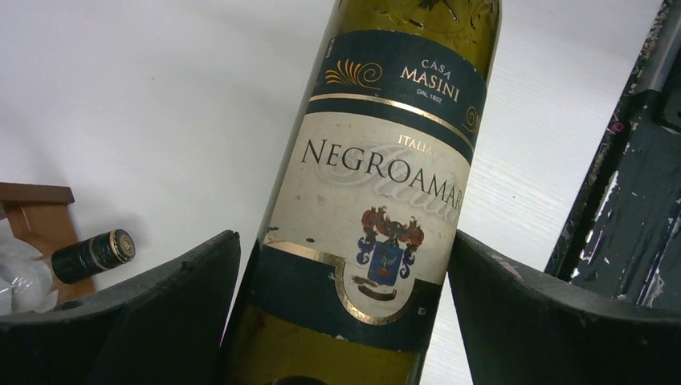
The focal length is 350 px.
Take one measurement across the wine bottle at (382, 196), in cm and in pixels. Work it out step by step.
Physical size ≈ 6.3 cm
Edge pixels: (279, 172), (459, 215)
Apparent size = √((459 − 279)² + (215 − 172)²) = 185 px
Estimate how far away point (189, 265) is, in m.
0.10
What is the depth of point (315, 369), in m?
0.10
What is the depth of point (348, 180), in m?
0.10
